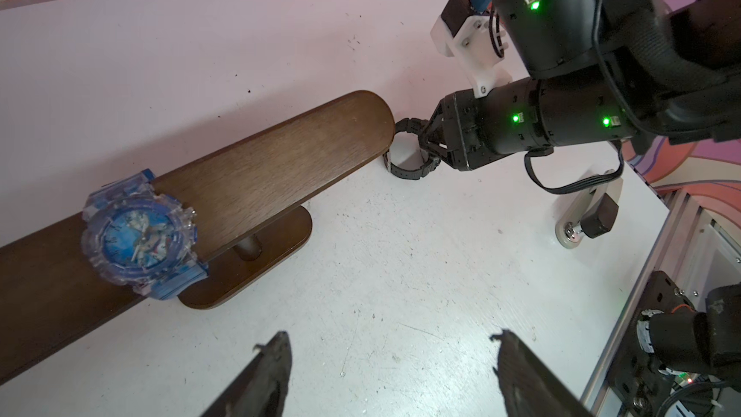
| forward distance from fingertips along the tool axis to the dark wooden stand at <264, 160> | 0.089 meters |
| the translucent blue watch ahead of fingertips along the tool axis | 0.039 meters |
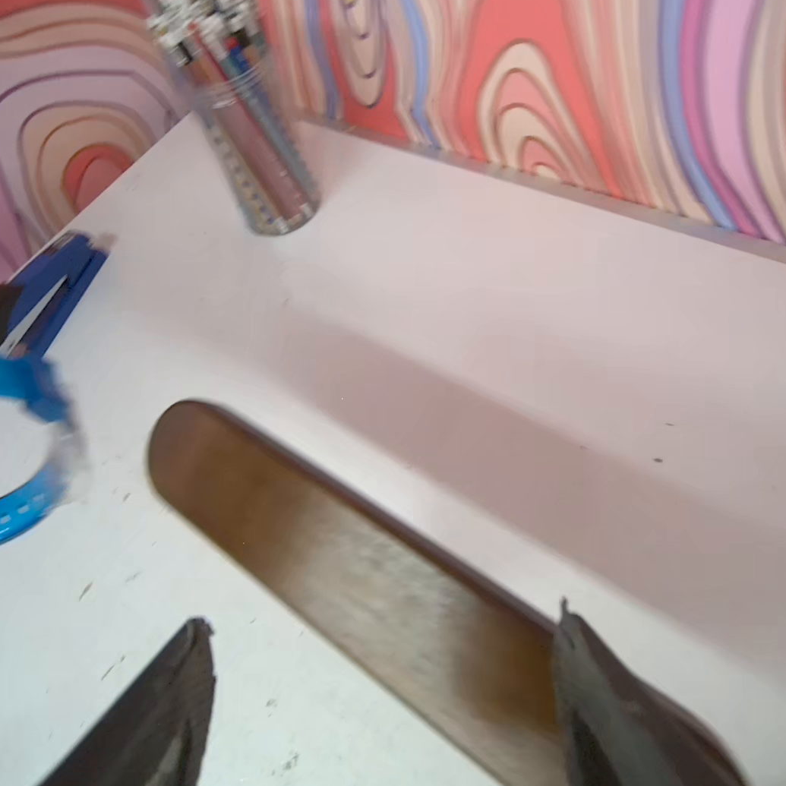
| forward distance from fingertips along the tool axis to the flat round-ended top bar at <314, 528> | 0.085 meters |
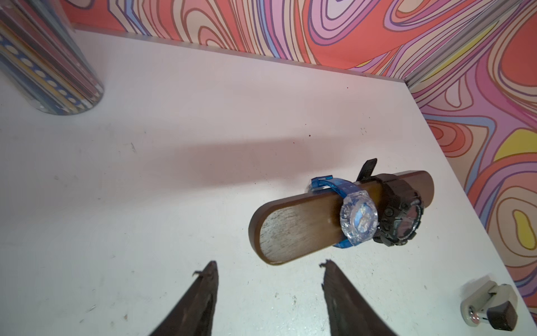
| forward distance from fingertips along the tool axis to the black watch at <400, 217> | 0.079 meters |
